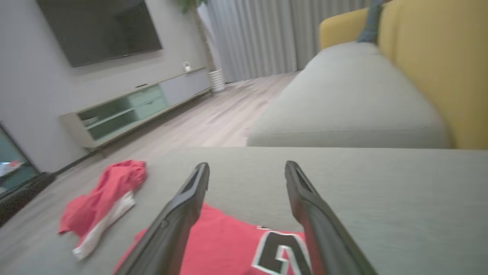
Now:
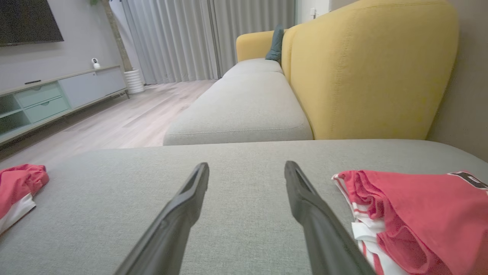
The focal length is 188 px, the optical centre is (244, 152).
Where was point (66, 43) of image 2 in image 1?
[165, 51]
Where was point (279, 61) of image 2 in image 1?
[376, 42]
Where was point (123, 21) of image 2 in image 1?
[209, 25]
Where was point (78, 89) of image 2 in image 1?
[173, 90]
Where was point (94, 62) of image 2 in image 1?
[186, 65]
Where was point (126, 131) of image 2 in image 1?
[209, 127]
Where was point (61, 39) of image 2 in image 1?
[162, 48]
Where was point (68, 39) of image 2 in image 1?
[167, 47]
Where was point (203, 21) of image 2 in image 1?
[282, 11]
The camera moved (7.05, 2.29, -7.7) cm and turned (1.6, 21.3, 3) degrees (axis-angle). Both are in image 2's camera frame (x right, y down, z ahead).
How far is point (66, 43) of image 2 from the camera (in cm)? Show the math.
Same point in image 1: (165, 51)
Lens distortion: too large to triangulate
Estimated depth ≈ 227.0 cm
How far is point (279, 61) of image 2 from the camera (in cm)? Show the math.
Same point in image 1: (376, 42)
Lens distortion: small
With the camera's turn undone = (376, 42) rotated by (-1.6, -21.3, -3) degrees = (285, 61)
Parallax in x = 285 - 279 = 6 px, too small to triangulate
Estimated depth ≈ 223.6 cm
